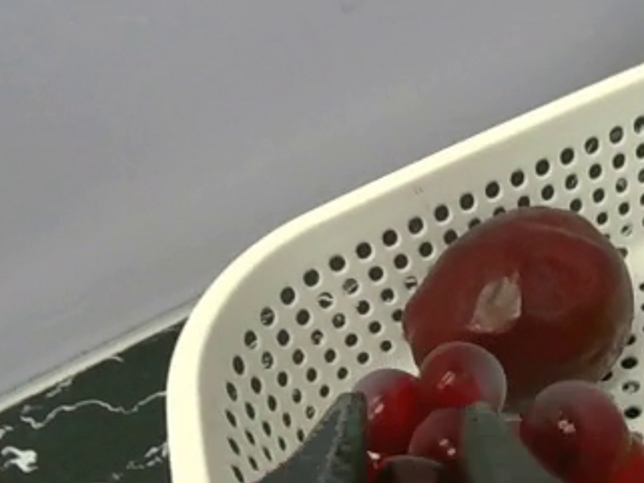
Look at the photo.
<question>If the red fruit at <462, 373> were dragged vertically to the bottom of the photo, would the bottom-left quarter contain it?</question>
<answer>No.</answer>
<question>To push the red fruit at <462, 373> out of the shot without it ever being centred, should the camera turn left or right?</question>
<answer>Left.</answer>
